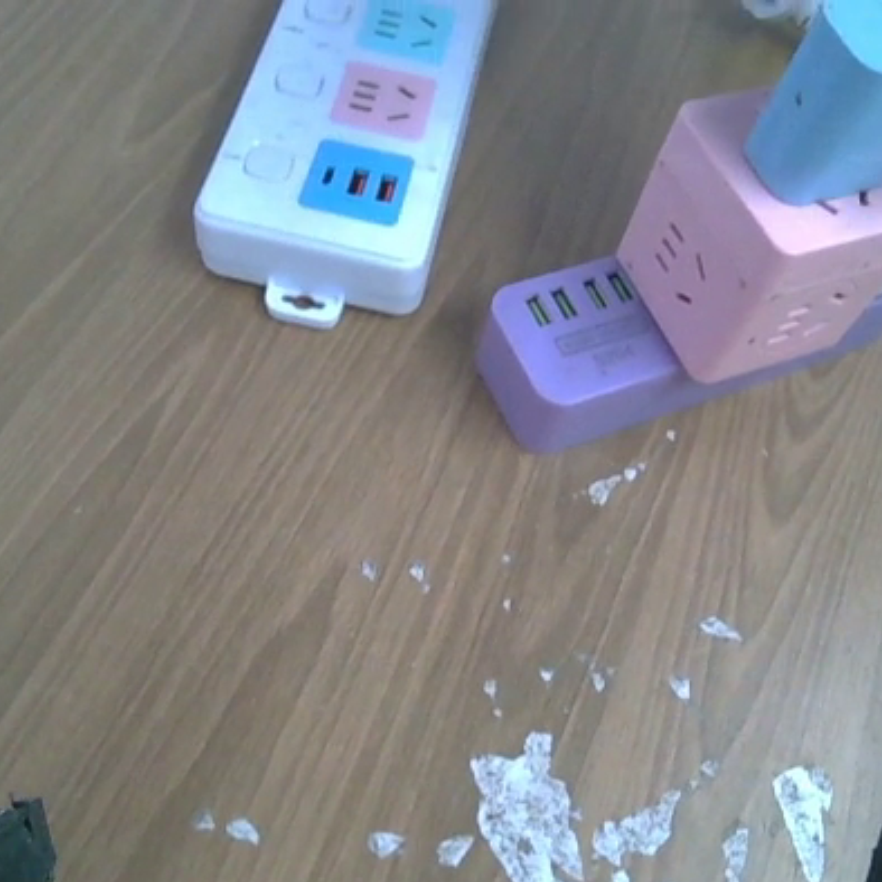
As a shutter curtain closes across the frame starting from the left, which is hidden last, the white power strip or the plug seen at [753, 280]? Answer in JSON.
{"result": "the plug"}

If you subtract the horizontal image position of the white power strip from that of the plug, measured from the left edge, is the result positive? Answer in JSON.
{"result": "yes"}

